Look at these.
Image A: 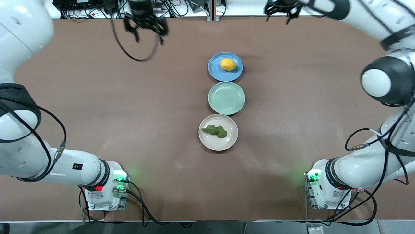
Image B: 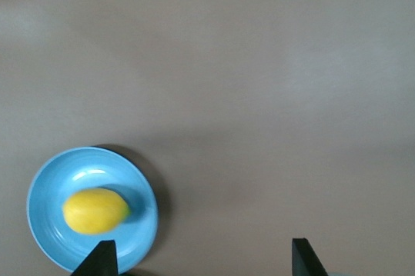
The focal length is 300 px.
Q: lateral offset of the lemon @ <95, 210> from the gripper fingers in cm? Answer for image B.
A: 16.2 to the left
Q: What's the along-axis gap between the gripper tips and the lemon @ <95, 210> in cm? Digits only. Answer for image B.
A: 23.1
